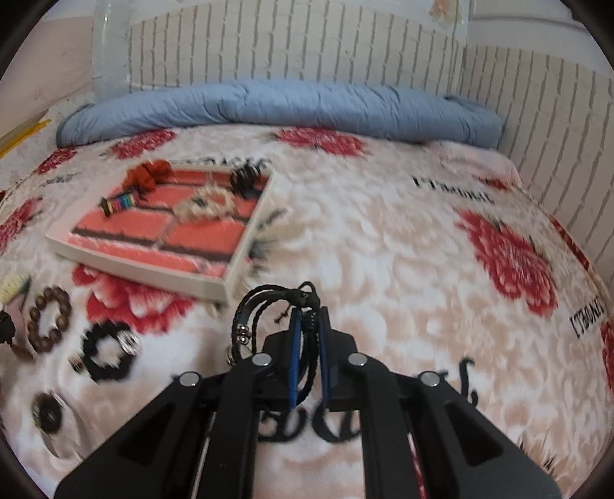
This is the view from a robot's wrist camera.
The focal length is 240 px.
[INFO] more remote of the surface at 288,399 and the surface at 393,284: The surface at 393,284
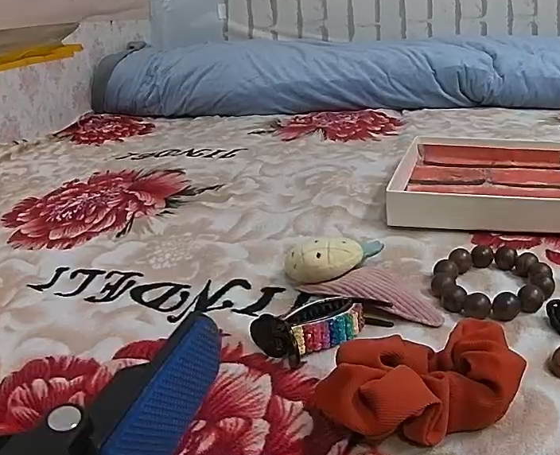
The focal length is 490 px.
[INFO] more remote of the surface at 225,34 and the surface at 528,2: The surface at 225,34
